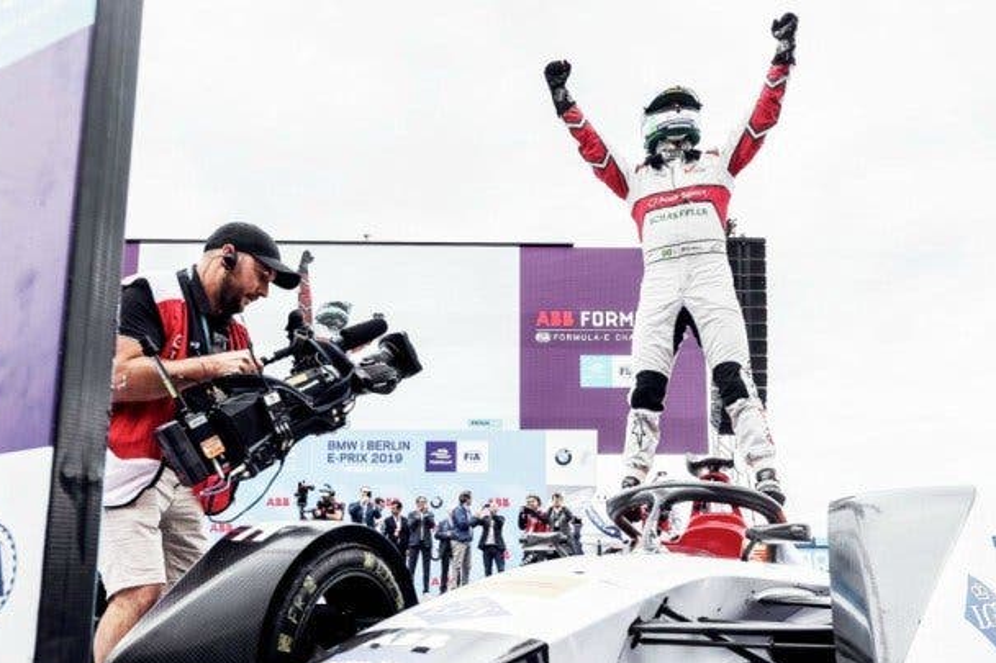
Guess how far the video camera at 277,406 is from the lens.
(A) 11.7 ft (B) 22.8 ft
(A)

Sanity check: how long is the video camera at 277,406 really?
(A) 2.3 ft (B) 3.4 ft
(A)

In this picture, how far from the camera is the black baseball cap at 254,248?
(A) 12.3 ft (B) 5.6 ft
(A)

